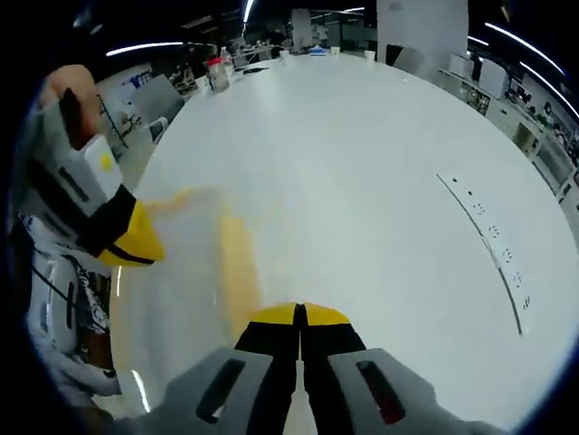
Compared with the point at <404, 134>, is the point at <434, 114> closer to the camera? no
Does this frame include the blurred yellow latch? yes
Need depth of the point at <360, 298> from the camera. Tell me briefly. Estimated at 16.0cm.
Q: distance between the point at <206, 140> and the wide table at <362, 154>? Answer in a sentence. I'd say 33.5cm.
